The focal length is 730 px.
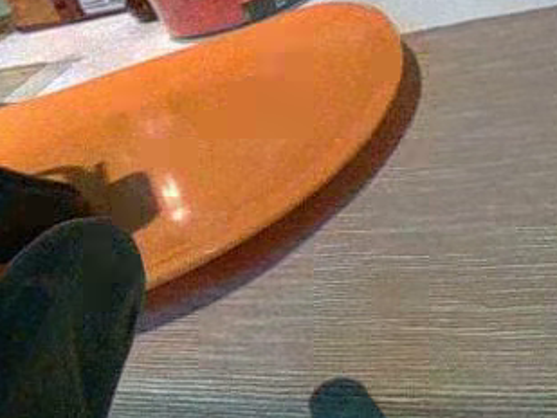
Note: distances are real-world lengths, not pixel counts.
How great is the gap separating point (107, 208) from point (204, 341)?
94mm

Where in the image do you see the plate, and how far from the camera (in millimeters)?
(224,136), 284 millimeters

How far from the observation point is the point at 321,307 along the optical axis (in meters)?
0.179

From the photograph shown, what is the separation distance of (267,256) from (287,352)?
1.68 inches

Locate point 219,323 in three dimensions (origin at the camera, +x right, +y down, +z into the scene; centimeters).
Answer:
(-1.5, 2.9, 18.8)

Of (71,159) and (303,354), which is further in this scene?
(71,159)

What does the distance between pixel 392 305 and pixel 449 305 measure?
0.046ft

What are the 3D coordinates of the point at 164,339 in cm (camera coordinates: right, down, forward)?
(-2.9, 3.4, 19.0)

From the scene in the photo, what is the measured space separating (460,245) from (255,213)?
0.061m

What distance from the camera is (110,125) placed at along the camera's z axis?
1.128 feet

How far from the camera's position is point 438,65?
0.943 ft

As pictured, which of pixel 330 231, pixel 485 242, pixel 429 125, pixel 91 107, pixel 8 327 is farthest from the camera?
pixel 91 107

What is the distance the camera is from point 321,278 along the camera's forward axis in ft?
0.621

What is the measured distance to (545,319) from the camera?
0.149 meters

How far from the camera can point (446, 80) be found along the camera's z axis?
0.893 ft

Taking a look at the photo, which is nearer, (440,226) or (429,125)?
(440,226)

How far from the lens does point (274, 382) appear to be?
0.532 feet

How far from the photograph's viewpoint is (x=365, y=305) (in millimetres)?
174
